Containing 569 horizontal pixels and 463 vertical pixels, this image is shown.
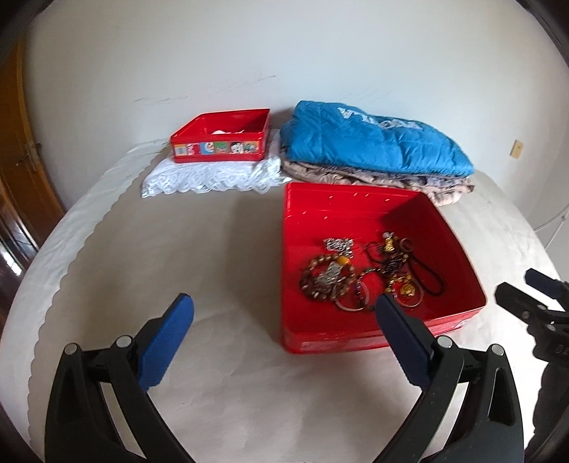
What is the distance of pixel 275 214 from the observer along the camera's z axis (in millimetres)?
377

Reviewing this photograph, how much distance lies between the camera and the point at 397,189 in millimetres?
334

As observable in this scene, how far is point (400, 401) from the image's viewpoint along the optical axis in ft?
0.534

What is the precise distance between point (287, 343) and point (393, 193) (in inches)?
11.41

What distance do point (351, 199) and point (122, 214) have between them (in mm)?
453

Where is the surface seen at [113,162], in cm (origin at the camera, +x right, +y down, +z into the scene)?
(-74.4, -30.3, 72.3)

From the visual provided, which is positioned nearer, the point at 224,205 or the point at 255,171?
the point at 224,205

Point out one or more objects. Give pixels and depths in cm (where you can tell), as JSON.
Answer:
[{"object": "smaller red tin", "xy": [220, 141], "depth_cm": 45.2}, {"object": "white lace cloth", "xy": [211, 178]}]

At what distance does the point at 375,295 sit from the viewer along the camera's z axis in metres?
0.266

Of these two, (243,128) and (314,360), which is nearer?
(314,360)

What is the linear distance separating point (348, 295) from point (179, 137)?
48.0 cm

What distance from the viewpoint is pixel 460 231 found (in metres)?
0.358

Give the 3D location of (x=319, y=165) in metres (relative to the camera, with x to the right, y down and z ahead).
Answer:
(0.074, -0.140, 0.454)

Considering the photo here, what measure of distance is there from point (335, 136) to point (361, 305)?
329 mm

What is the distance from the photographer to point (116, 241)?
322mm

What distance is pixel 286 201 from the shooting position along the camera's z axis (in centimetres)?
29.1

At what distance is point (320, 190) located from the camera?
33.9 cm

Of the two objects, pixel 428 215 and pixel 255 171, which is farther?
pixel 255 171
